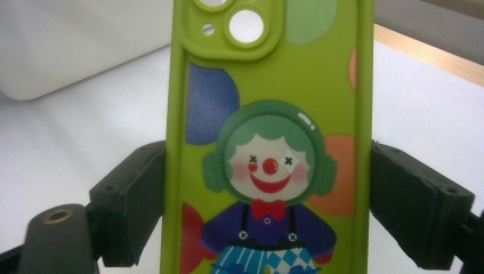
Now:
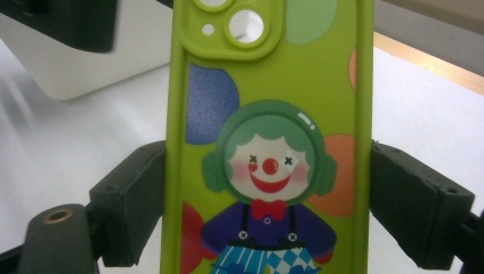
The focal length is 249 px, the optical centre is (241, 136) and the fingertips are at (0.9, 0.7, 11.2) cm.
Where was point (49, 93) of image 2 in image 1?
[10, 92]
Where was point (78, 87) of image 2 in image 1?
[41, 85]
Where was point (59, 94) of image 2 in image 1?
[22, 93]
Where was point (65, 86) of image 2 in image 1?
[26, 85]
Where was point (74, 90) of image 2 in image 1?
[39, 89]
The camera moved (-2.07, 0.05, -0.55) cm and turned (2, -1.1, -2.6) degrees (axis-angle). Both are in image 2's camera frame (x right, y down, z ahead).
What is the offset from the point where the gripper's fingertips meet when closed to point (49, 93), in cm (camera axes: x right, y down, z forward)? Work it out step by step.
Same point in image 1: (10, 92)
Lens distortion: small
With the camera's turn undone = (10, 92) rotated by (-2, 1.1, 2.6) degrees = (22, 92)
Parallax in x = 22 - 49 = -27 px
Pixels from centre = 22 - 241 = -219 px
Depth = (focal length × move right - pixels from centre × move ahead) / parallax = (249 × (-2.07) - (-219) × (-0.55)) / (-27) = (-515.43 - 120.45) / (-27) = -635.88 / (-27) = 23.6 cm
Right of the camera ≈ -18.4 cm
Down from the camera ≈ -4.2 cm
Offset = (right, down, depth) - fingertips = (-18.4, -4.2, 23.6) - (0.9, 0.7, 11.2) = (-19.3, -4.9, 12.4) cm
Between the fingers? no
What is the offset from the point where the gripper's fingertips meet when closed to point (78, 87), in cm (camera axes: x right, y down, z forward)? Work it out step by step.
Same point in image 1: (41, 85)
Lens distortion: small
With the camera's turn undone = (41, 85) rotated by (-2, 1.1, 2.6) degrees = (52, 86)
Parallax in x = 52 - 78 = -26 px
Pixels from centre = 52 - 241 = -189 px
Depth = (focal length × move right - pixels from centre × move ahead) / parallax = (249 × (-2.07) - (-189) × (-0.55)) / (-26) = (-515.43 - 103.95) / (-26) = -619.38 / (-26) = 23.8 cm
Right of the camera ≈ -15.8 cm
Down from the camera ≈ -4.8 cm
Offset = (right, down, depth) - fingertips = (-15.8, -4.8, 23.8) - (0.9, 0.7, 11.2) = (-16.7, -5.5, 12.6) cm
Between the fingers? no
